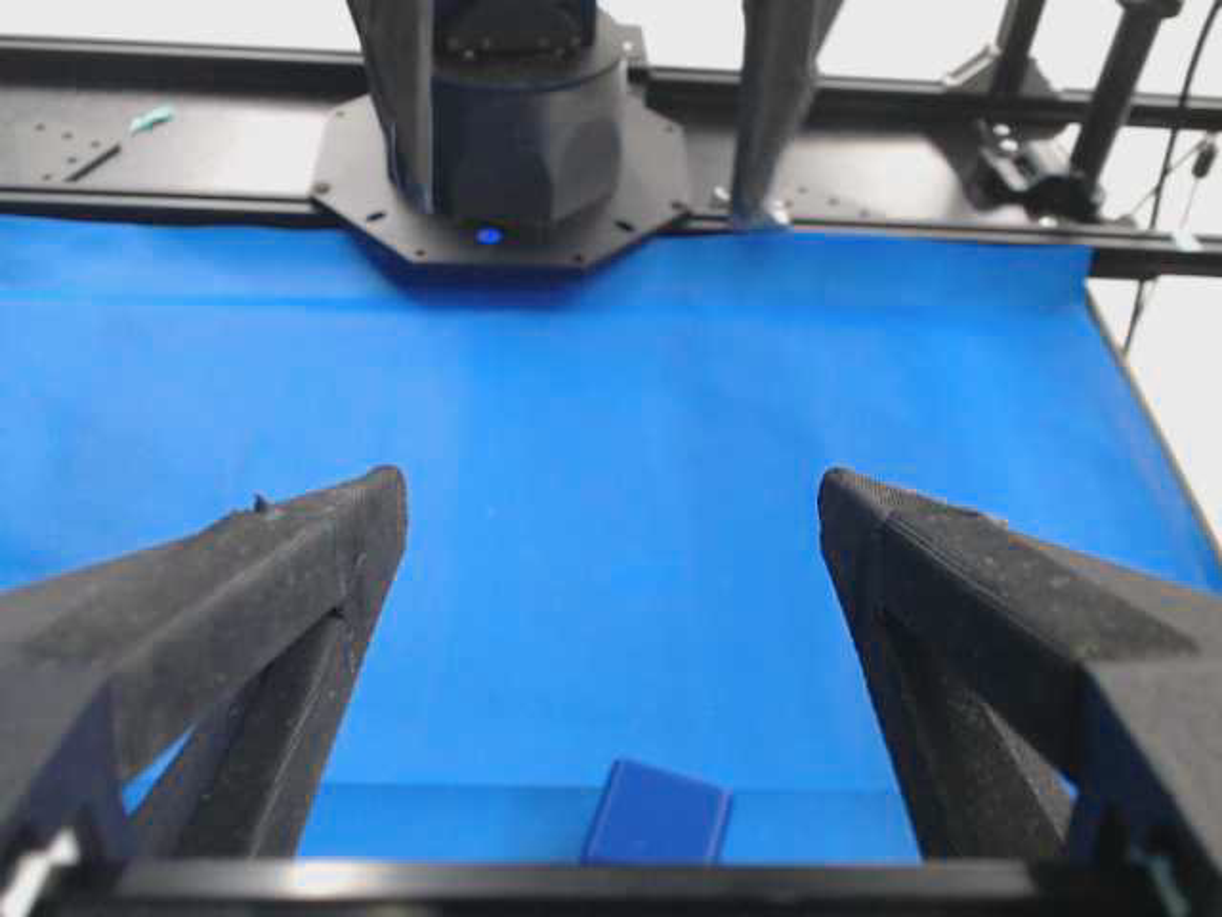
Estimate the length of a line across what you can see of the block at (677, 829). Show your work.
Real size ≈ 4.0 cm
Opposite edges: (598, 808), (721, 842)
Apparent size = √((721 - 598)² + (842 - 808)²) = 128 px
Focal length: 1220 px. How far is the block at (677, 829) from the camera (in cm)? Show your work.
Distance = focal length × real size / apparent size = 1220 × 4.0 / 128 = 38.1 cm
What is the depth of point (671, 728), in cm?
43.9
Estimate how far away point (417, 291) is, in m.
0.60
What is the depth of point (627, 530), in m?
0.51
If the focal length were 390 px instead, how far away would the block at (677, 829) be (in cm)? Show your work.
Distance = focal length × real size / apparent size = 390 × 4.0 / 128 = 12.2 cm
